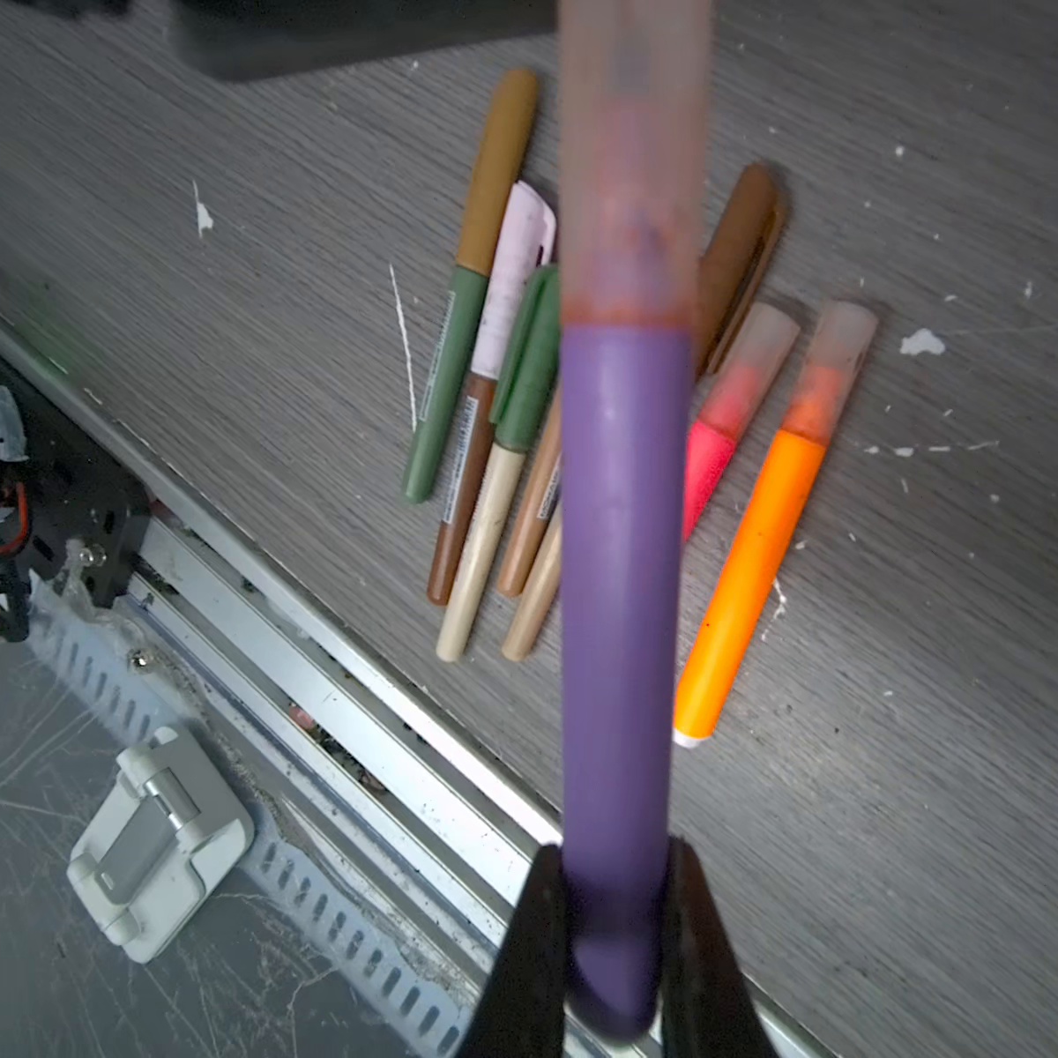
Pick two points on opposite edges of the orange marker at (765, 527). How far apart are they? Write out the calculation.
Physical span: about 13.2 cm
Edges: (680, 744), (855, 304)
Span in the image = sqrt((855 - 680)^2 + (744 - 304)^2) = 474 px
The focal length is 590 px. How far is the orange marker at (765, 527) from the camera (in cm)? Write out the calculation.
Distance = focal length * physical span / span in the image = 590 * 13.2 / 474 = 16.4 cm
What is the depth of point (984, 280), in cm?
16.0
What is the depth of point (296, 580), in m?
0.253
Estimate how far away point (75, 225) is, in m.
0.271
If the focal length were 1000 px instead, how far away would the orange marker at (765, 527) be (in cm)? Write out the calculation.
Distance = focal length * physical span / span in the image = 1000 * 13.2 / 474 = 27.8 cm
